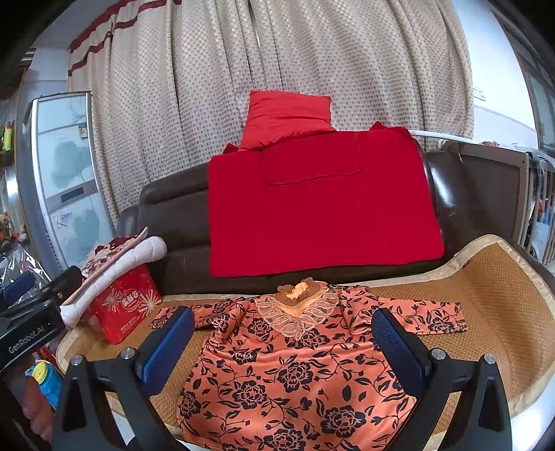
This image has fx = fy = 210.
The surface at column 255, row 339 or the surface at column 408, row 83: which one is nearer the camera? the surface at column 255, row 339
Is it the surface at column 182, row 395 or the surface at column 178, row 291 that's closer to the camera? the surface at column 182, row 395
please estimate depth for the surface at column 337, row 112
Give it in centimetres. No need to be exact. approximately 98 cm
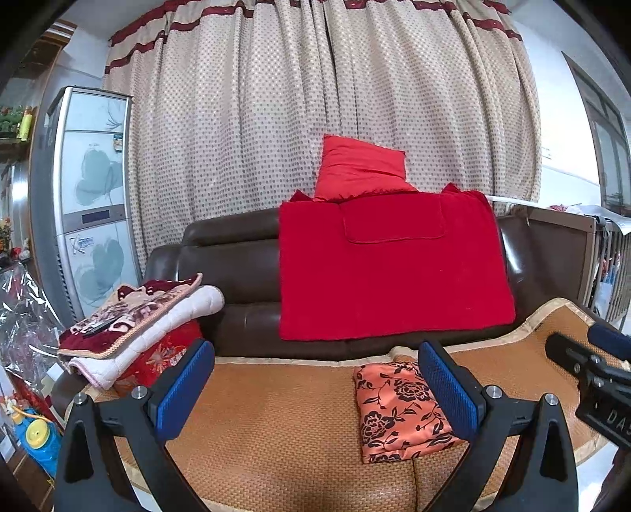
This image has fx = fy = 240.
The surface at column 288, row 224 or the surface at column 392, row 128: which one is nearer the camera? the surface at column 288, row 224
please estimate depth for the surface at column 143, row 220
Give it in centimetres. No need to be exact. approximately 114 cm
